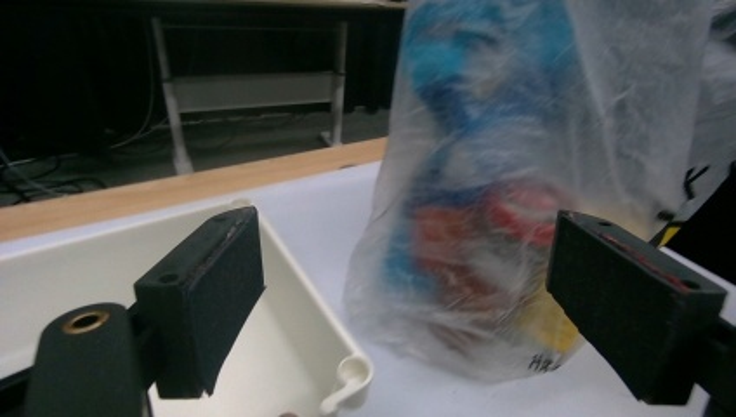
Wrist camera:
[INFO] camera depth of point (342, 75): 1863 mm
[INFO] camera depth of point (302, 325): 262 mm
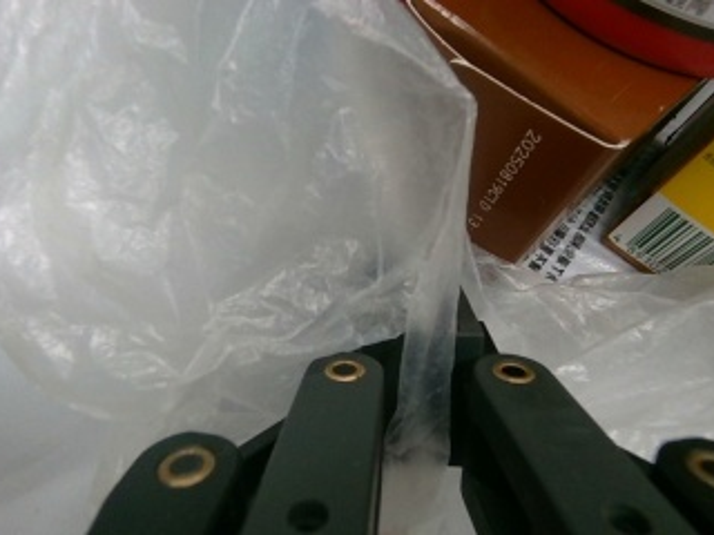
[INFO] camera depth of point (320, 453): 56 mm
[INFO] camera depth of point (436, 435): 81 mm
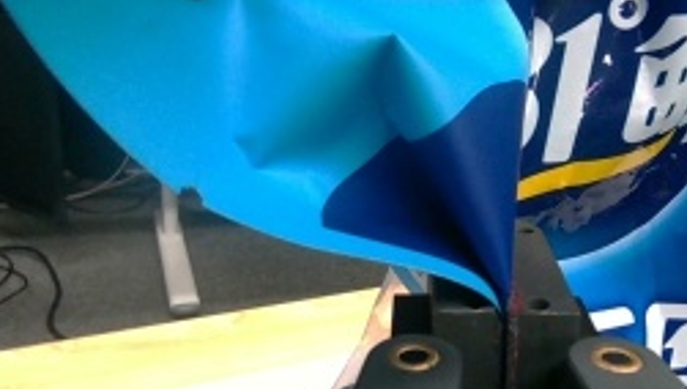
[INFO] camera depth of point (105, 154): 1936 mm
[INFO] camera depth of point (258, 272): 1688 mm
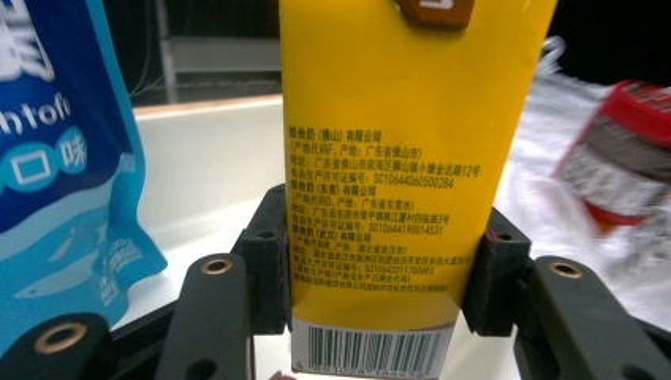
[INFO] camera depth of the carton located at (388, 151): 68 mm
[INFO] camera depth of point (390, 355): 91 mm
